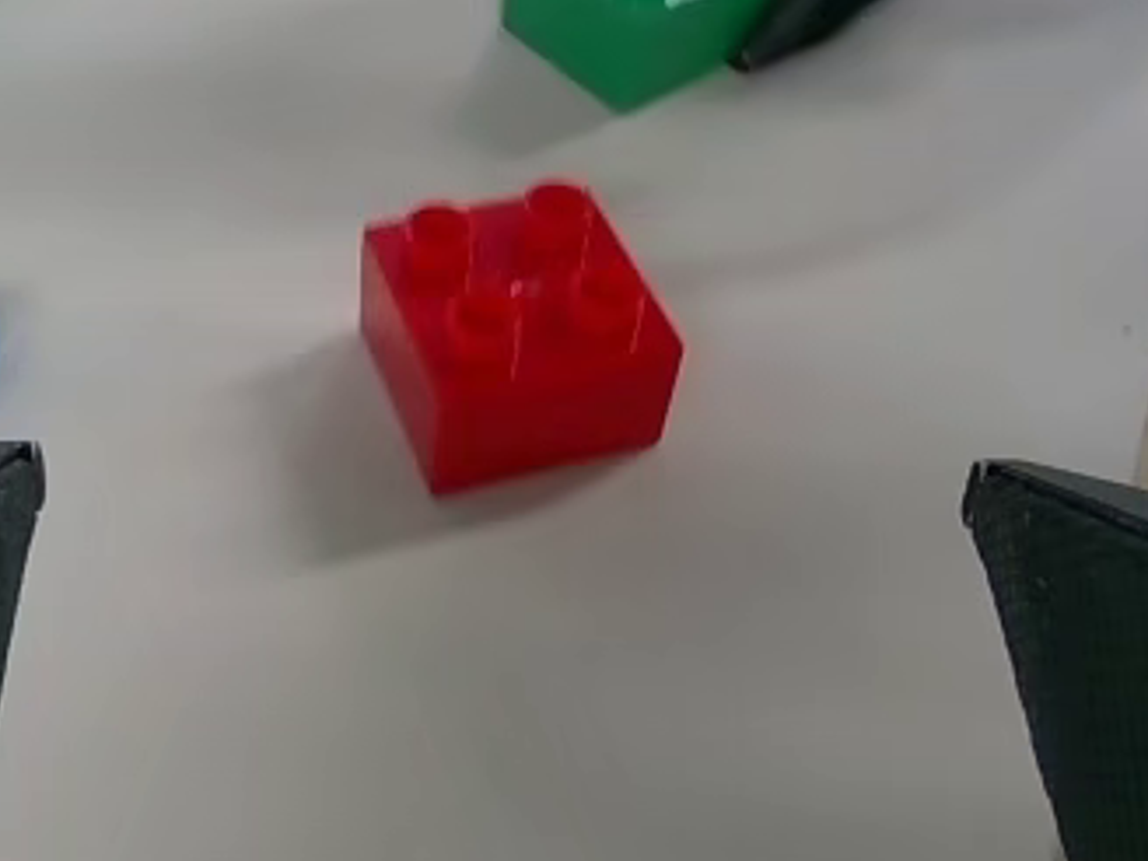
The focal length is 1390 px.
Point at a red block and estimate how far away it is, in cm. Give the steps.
Position in the image: (526, 348)
Endpoints: (492, 204), (551, 467)
Size in pixels = √((551 - 492)² + (467 - 204)²) = 270 px
Real size ≈ 3.6 cm
Distance = focal length × real size / size in pixels = 1390 × 3.6 / 270 = 18.5 cm
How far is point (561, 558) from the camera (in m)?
0.172
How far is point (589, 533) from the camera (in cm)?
17.5
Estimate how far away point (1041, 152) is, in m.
0.223
